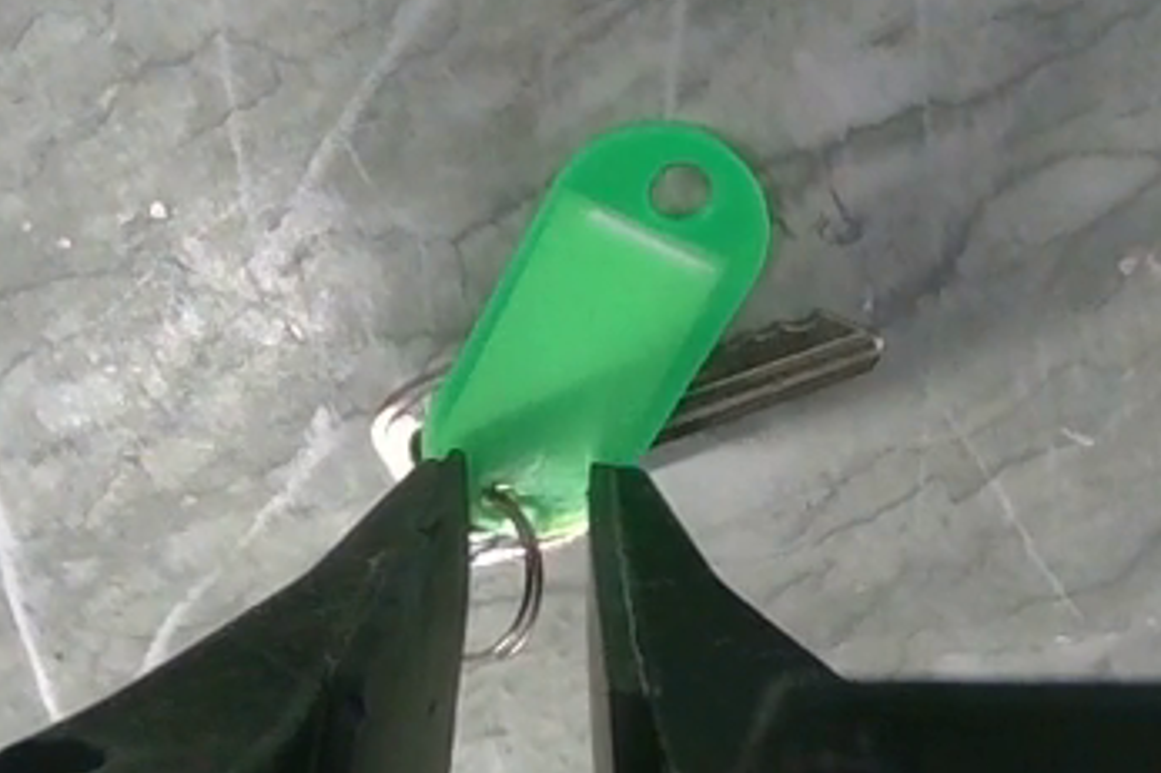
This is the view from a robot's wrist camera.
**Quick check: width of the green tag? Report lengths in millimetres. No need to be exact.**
21 millimeters.

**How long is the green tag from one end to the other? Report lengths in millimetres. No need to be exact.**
42 millimeters.

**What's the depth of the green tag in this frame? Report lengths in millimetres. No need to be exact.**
136 millimeters.

